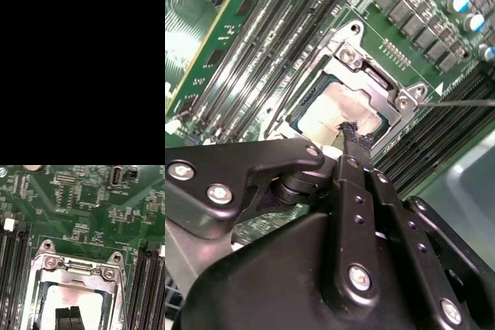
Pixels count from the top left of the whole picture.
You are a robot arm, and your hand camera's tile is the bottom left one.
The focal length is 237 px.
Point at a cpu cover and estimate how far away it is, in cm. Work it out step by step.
Location: (74, 269)
Opposite edges: (26, 290), (124, 292)
Apparent span = √((124 - 26)² + (292 - 290)²) = 98 px
True span ≈ 7.8 cm
Depth = focal length × true span / apparent span = 237 × 7.8 / 98 = 18.9 cm
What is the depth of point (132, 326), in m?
0.185
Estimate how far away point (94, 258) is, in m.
0.188
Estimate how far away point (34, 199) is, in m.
0.191
